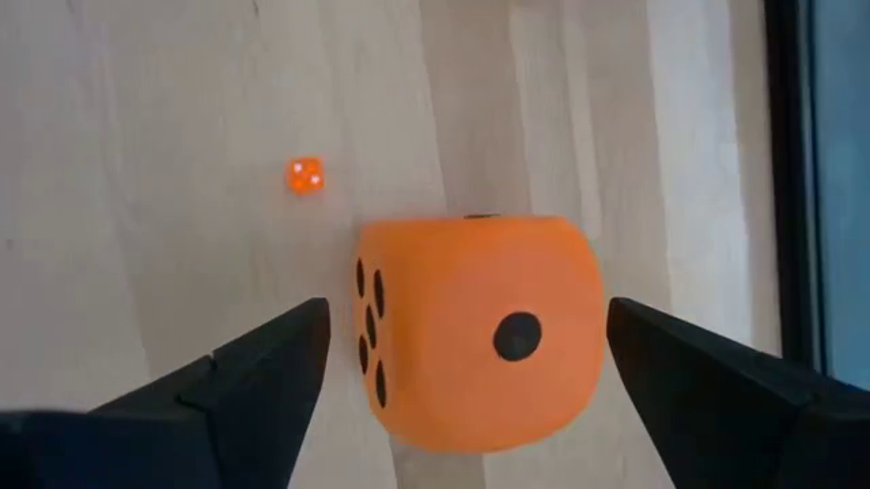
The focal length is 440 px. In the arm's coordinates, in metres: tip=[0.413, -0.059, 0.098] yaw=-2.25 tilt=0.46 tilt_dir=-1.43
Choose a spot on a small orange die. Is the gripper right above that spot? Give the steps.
Small orange die: pixel (303, 171)
Spot straight below the gripper: (433, 298)
Gap right in the picture ~ -0.037 m
Gap up in the picture ~ 0.047 m
Picture right, in the arm's axes = (cos(yaw), sin(yaw)) = (cos(-2.25), sin(-2.25)) = (-0.628, -0.778)
Picture up, in the arm's axes = (-sin(yaw), cos(yaw)) = (0.778, -0.628)
Move = gap right * picture right + gap up * picture up = -0.037 * (-0.628, -0.778) + 0.047 * (0.778, -0.628) = (0.060, -0.001) m
Goal = tip + move = (0.413, -0.059) + (0.060, -0.001) = (0.473, -0.060) m
Length of the move = sqrt(0.060**2 + (-0.001)**2) = 0.060 m
Lined up (within 0.02 m)? 0.060 >= 0.02, so no
